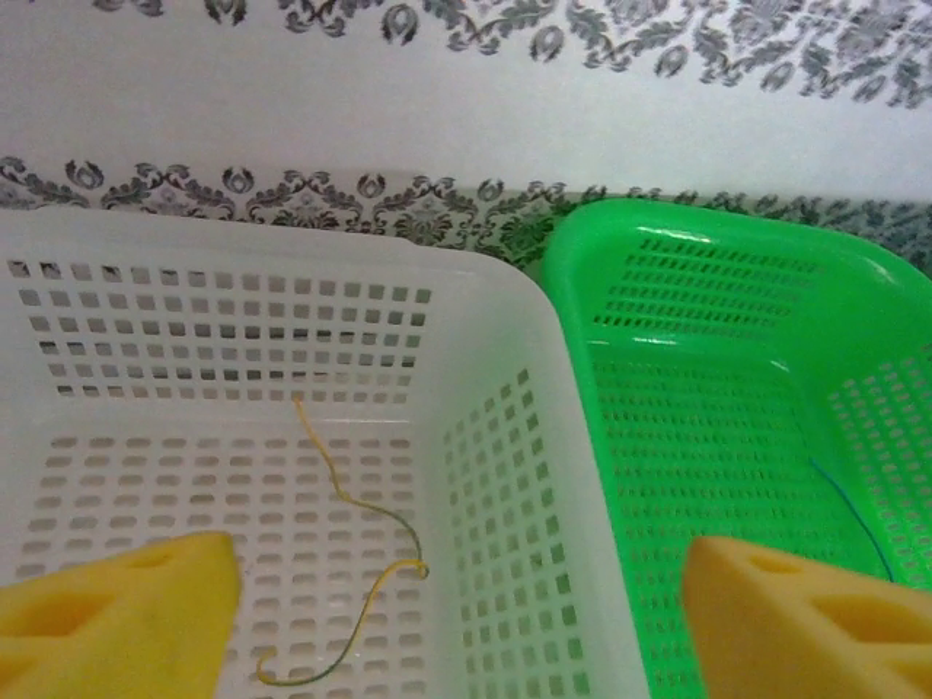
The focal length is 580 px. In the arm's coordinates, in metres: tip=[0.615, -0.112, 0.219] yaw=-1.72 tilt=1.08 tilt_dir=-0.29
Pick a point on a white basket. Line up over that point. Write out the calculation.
White basket: at (163, 338)
Where the gripper would land: (340, 675)
Offset right in the image ~ -0.098 m
Offset up in the image ~ 0.121 m
Image right, in the arm's axes = (cos(yaw), sin(yaw)) = (cos(-1.72), sin(-1.72)) = (-0.149, -0.989)
Image up, in the arm's axes = (-sin(yaw), cos(yaw)) = (0.989, -0.149)
Move = offset right * image right + offset up * image up = -0.098 * (-0.149, -0.989) + 0.121 * (0.989, -0.149) = (0.134, 0.079) m
Goal = tip + move = (0.615, -0.112) + (0.134, 0.079) = (0.749, -0.033) m
Distance to move = sqrt(0.134**2 + 0.079**2) = 0.156 m
Lined up before moving (within 0.02 m)? 0.156 >= 0.02, so no
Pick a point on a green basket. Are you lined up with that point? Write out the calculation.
Green basket: at (752, 353)
Where the gripper would land: (340, 675)
Offset right in the image ~ 0.255 m
Offset up in the image ~ 0.203 m
Image right, in the arm's axes = (cos(yaw), sin(yaw)) = (cos(-1.72), sin(-1.72)) = (-0.149, -0.989)
Image up, in the arm's axes = (-sin(yaw), cos(yaw)) = (0.989, -0.149)
Move = offset right * image right + offset up * image up = 0.255 * (-0.149, -0.989) + 0.203 * (0.989, -0.149) = (0.163, -0.282) m
Goal = tip + move = (0.615, -0.112) + (0.163, -0.282) = (0.778, -0.394) m
Distance to move = sqrt(0.163**2 + (-0.282)**2) = 0.326 m
Lined up (within 0.02 m)? 0.326 >= 0.02, so no
